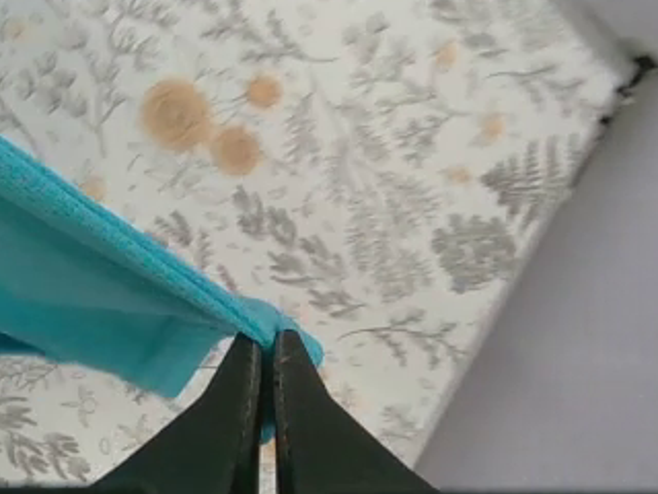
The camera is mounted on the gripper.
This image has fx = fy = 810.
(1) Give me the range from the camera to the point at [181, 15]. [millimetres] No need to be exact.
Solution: 450 mm
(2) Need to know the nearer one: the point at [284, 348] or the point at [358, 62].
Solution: the point at [284, 348]
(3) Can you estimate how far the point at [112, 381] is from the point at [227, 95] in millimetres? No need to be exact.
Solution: 173 mm
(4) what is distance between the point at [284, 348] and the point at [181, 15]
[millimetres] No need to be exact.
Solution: 359 mm
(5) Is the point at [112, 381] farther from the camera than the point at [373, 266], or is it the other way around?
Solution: the point at [373, 266]
